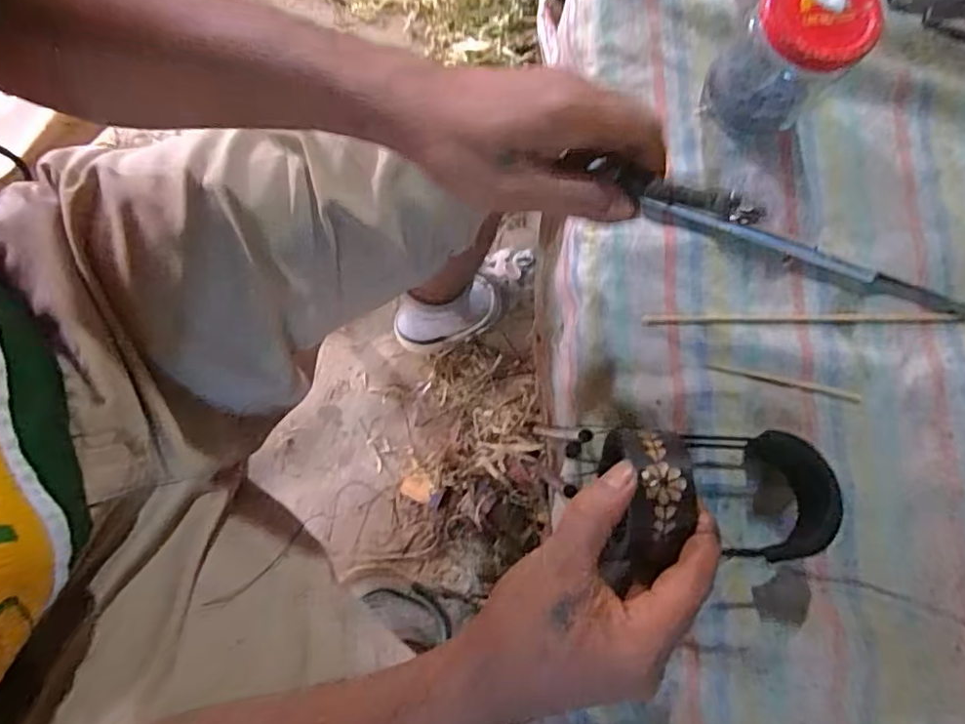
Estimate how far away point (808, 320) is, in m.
0.373
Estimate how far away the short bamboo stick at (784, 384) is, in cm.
36.7
